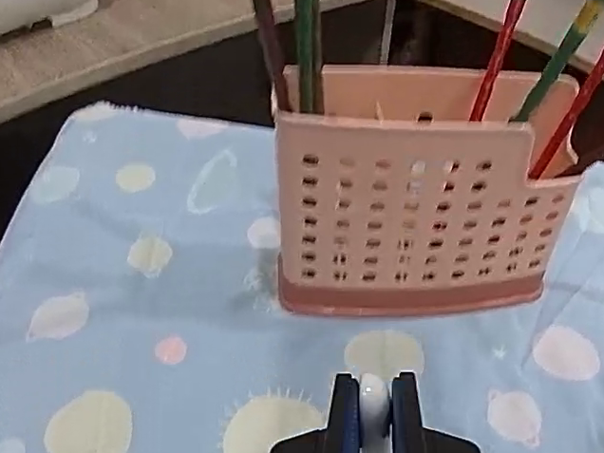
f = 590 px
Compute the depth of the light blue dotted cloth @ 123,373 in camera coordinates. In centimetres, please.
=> 31.9cm.
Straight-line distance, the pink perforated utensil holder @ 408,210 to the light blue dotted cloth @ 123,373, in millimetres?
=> 194mm.
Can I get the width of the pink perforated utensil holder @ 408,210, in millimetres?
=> 177mm.
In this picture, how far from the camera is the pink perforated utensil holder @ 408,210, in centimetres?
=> 33.2cm.
